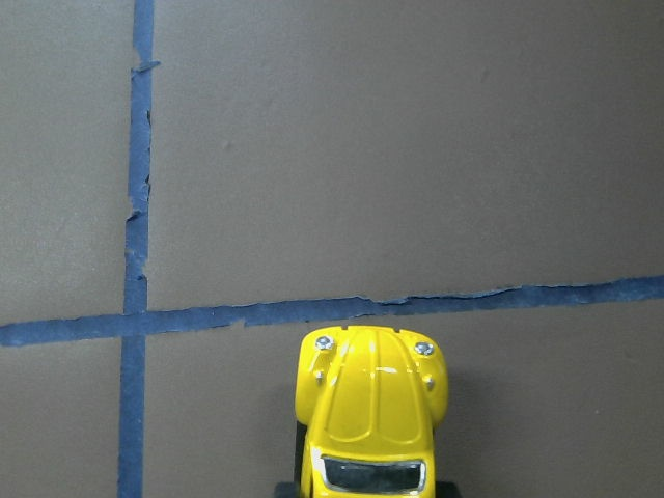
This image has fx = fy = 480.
Which lies at a shorter distance from the camera: the point at (358, 376) or the point at (403, 18)?
point at (358, 376)
What's the range from the camera to the point at (616, 159)? (in mm) Number only.
216
Has the point at (210, 244) got more than 400 millimetres of space between it and the camera?
nope
From this vantage point, how far off is the point at (261, 213)? (in mm) Number only.
216
